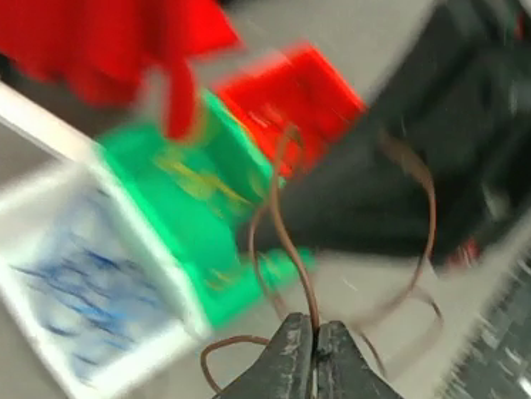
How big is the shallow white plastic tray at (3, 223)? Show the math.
Real size ≈ 19.3 cm
Opposite edges: (21, 178), (150, 377)
Size in pixels = √((150 - 21)² + (377 - 178)²) = 237 px
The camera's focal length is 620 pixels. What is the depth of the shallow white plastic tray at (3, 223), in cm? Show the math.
Distance = focal length · real size / size in pixels = 620 · 19.3 / 237 = 50.5 cm
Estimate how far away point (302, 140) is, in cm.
65.1
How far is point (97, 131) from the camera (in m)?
0.610
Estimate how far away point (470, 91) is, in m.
0.191
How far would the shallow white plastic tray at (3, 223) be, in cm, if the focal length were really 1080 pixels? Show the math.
Distance = focal length · real size / size in pixels = 1080 · 19.3 / 237 = 87.9 cm
